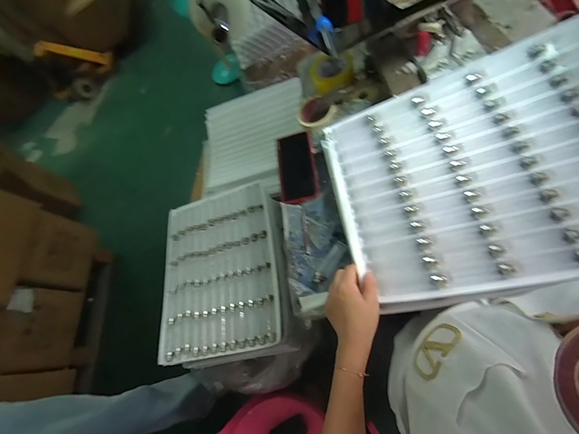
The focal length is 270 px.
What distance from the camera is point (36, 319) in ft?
3.842

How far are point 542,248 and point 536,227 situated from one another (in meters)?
0.029

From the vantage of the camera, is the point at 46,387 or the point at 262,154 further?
the point at 46,387

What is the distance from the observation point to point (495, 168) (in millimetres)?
396

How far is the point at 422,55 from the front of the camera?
47.8cm

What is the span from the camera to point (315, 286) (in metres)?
0.485

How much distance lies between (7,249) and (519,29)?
1.945 m

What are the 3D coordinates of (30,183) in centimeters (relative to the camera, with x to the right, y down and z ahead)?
(-159.7, -20.7, 164.0)

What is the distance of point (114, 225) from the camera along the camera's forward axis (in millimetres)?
1514

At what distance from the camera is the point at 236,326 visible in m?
0.662

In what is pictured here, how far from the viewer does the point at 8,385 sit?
3.278ft

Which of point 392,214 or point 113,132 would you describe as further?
point 113,132

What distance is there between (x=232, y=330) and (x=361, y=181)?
1.558 feet

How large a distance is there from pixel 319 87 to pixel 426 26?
266 millimetres

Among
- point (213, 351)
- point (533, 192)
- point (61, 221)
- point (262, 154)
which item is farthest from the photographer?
point (61, 221)

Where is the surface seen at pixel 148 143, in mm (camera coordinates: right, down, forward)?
(-779, -409, 1473)

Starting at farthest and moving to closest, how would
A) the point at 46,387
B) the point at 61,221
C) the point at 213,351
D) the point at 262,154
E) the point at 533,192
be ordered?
the point at 61,221 → the point at 46,387 → the point at 262,154 → the point at 213,351 → the point at 533,192

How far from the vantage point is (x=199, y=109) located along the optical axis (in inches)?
55.67

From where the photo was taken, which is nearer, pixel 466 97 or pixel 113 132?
pixel 466 97

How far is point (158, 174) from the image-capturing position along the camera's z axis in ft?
4.993

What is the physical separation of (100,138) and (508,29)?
1749 millimetres

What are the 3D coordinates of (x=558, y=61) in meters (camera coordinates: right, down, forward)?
(0.398, -0.231, 0.395)

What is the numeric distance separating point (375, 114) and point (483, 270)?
1.020ft
